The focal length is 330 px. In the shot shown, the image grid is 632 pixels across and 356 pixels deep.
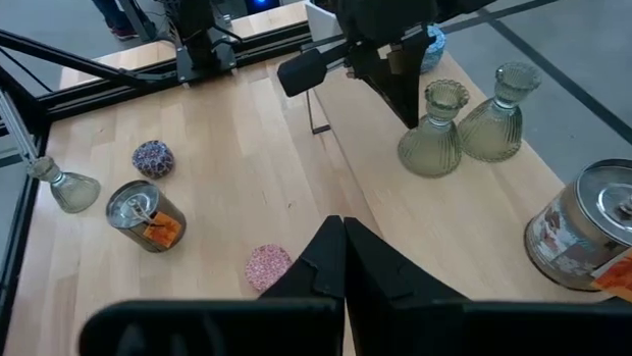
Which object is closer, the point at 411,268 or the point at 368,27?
the point at 411,268

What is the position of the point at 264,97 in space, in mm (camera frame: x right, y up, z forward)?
(-104, 163, 663)

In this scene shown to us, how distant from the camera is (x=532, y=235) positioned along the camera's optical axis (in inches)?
11.66

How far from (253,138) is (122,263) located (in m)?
0.293

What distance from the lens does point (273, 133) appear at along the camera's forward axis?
60.8 centimetres

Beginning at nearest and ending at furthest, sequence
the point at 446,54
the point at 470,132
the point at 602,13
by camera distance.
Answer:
the point at 470,132 < the point at 446,54 < the point at 602,13

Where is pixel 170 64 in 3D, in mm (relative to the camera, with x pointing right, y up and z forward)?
(-320, 249, 717)

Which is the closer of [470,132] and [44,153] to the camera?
[470,132]

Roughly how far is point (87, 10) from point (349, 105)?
2875mm

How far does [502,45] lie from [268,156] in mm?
1928

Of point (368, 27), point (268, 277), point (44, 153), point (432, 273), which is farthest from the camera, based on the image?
point (44, 153)

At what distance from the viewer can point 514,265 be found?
298mm

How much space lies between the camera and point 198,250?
49.6 cm

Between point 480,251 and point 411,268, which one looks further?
point 480,251

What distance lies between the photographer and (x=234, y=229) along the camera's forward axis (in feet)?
1.674

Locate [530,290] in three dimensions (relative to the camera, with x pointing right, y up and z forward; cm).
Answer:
(18.6, -9.7, 28.5)

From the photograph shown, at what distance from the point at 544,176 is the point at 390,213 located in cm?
16.6

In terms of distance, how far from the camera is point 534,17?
2.041 meters

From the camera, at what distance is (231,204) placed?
53.5cm

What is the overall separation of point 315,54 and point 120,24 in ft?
8.117

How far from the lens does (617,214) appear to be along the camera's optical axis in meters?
0.232

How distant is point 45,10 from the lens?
2.464 metres

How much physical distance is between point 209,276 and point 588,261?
1.412ft
